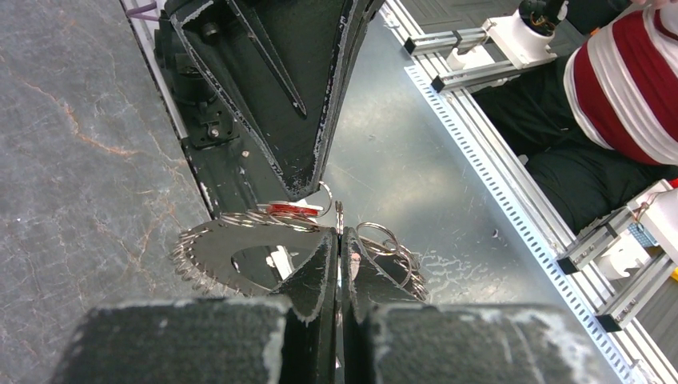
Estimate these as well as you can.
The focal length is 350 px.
- Quick one: point (448, 191) or point (593, 78), which is farther out from the camera?
= point (593, 78)
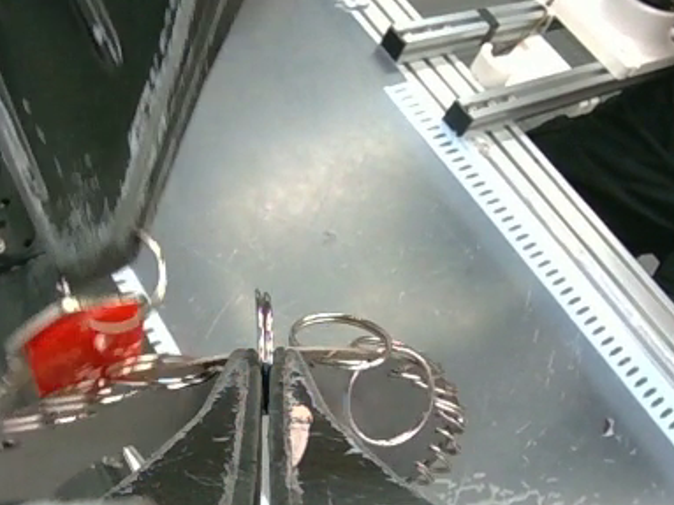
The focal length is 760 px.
- Quick one: point (241, 176) or point (671, 0), which is farther out from the camera?
= point (671, 0)
